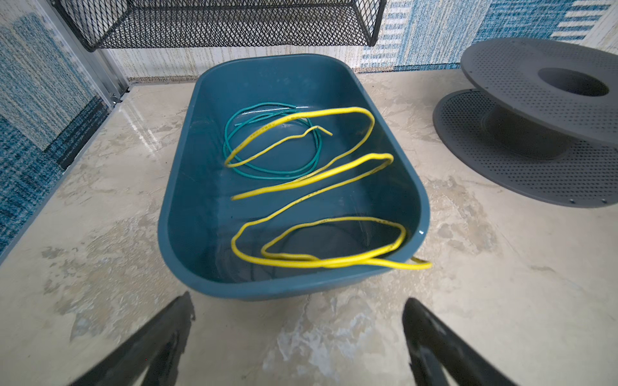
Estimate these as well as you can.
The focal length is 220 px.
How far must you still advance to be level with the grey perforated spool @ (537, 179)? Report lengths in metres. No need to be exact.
About 0.14 m, forward only.
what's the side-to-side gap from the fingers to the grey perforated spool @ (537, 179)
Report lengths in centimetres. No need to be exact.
Around 25 cm right.
